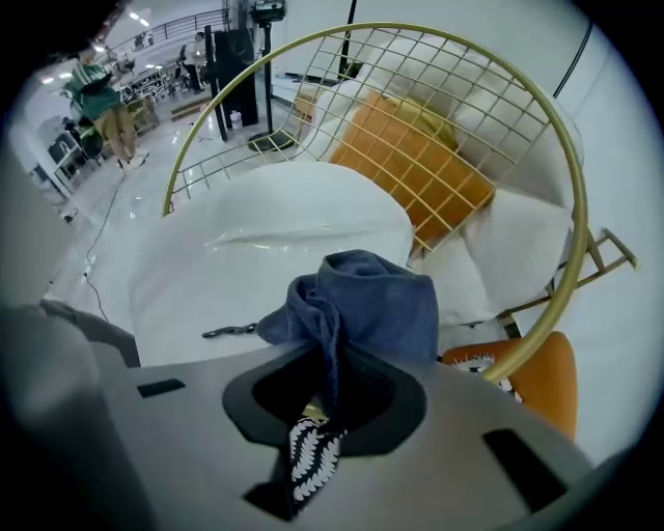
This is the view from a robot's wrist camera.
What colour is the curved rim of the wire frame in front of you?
The curved rim of the wire frame is gold.
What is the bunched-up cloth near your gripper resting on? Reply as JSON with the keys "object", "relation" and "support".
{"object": "cloth", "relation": "on", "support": "white seat"}
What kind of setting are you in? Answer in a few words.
A large, brightly lit indoor room
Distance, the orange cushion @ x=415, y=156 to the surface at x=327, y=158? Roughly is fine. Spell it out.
twenty-nine centimetres
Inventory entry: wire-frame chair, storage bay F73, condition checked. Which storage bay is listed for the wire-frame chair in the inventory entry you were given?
The wire-frame chair is listed under storage bay F73.
